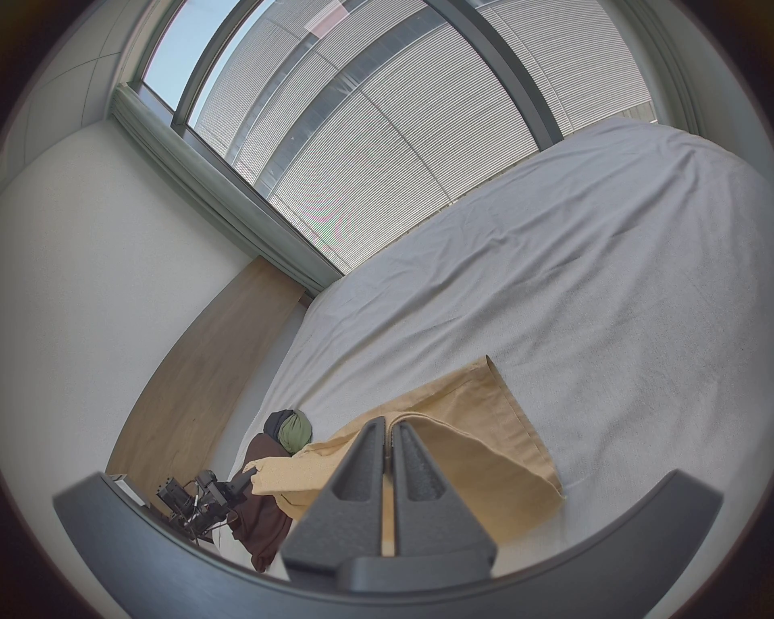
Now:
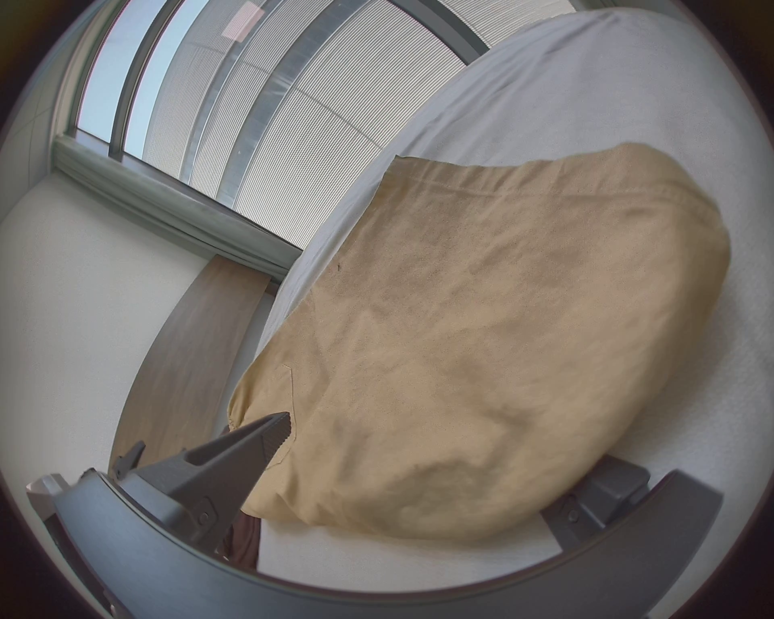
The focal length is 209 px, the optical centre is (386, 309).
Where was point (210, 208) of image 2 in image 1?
[263, 212]
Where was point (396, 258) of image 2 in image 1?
[450, 414]
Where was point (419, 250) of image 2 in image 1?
[464, 420]
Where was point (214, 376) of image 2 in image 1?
[239, 374]
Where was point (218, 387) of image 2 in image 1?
[241, 384]
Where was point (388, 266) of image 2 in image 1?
[444, 414]
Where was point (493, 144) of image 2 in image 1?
[531, 352]
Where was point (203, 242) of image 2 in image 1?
[250, 242]
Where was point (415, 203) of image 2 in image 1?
[470, 384]
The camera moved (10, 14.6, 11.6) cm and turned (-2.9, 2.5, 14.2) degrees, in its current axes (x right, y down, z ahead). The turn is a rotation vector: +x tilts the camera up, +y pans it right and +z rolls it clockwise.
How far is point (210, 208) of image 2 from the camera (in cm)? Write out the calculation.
Match in image 1: (263, 212)
Lens distortion: too large to triangulate
Estimated depth ~ 85.4 cm
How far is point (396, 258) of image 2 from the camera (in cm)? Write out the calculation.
Match in image 1: (450, 414)
Lens distortion: too large to triangulate
Estimated depth ~ 15.9 cm
